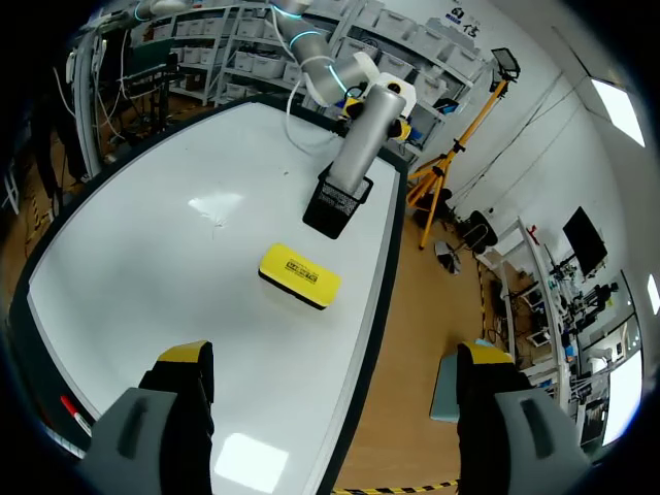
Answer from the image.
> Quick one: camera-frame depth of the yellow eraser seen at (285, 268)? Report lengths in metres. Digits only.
0.283
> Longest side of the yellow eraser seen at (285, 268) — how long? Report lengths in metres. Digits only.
0.108
